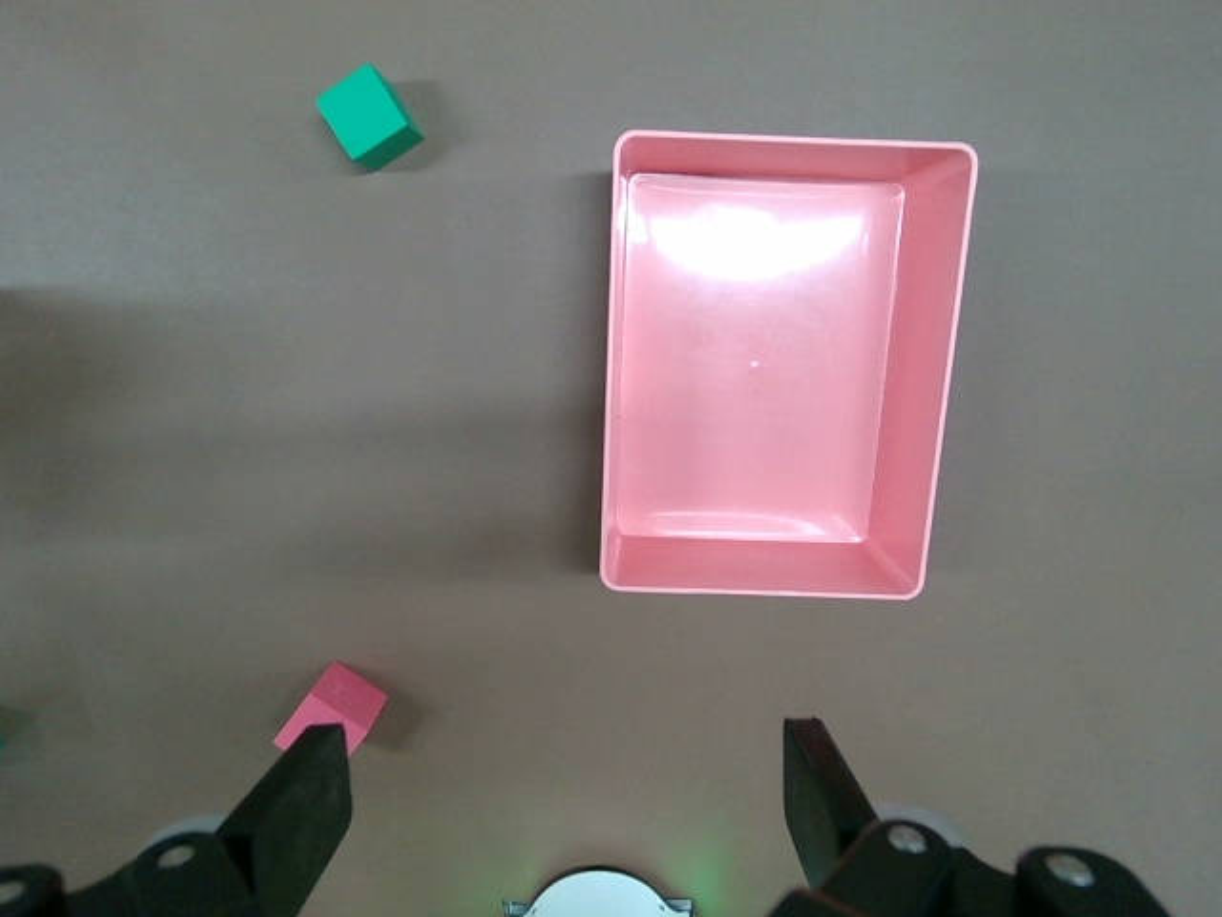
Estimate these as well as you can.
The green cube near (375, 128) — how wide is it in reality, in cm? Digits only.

5.1

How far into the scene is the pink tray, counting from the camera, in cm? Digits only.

59.4

